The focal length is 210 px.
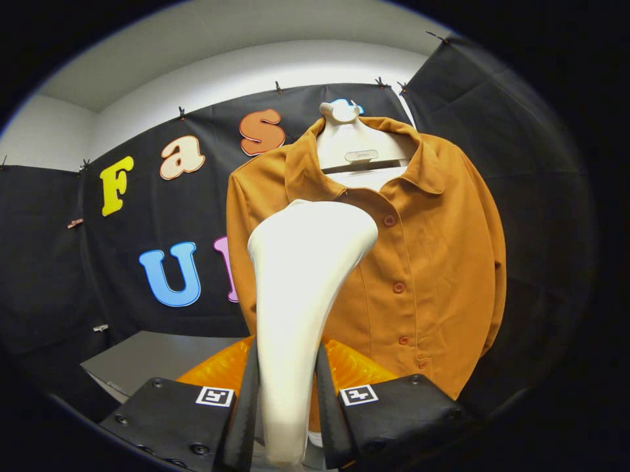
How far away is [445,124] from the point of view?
726mm

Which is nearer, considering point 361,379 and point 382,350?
point 361,379

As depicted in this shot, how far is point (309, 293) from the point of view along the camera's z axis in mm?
116

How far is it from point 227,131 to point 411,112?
93.1cm

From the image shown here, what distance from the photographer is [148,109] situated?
76.8 centimetres

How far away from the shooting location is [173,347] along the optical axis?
0.397m

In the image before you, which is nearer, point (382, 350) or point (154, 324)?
point (382, 350)

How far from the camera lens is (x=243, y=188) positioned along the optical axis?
0.292m

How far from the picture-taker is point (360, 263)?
0.892 feet

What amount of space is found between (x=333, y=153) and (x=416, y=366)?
39.4 centimetres

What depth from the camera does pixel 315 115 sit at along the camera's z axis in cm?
83.0

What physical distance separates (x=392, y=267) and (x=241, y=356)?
0.725 ft

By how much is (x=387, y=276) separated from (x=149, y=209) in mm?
995

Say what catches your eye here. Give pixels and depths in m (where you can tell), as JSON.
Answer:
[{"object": "white garment steamer", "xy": [299, 282], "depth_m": 0.117}, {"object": "white hanger stand", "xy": [352, 141]}, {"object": "orange-brown buttoned shirt", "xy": [434, 262], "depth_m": 0.262}]

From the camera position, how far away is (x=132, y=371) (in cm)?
25.8

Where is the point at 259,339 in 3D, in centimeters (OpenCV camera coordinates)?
(-3.1, 7.0, 10.9)

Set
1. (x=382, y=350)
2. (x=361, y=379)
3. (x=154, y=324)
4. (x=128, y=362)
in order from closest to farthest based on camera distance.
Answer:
(x=361, y=379), (x=382, y=350), (x=128, y=362), (x=154, y=324)

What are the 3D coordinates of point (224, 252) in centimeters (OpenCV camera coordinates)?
(-35.7, 7.1, 79.2)
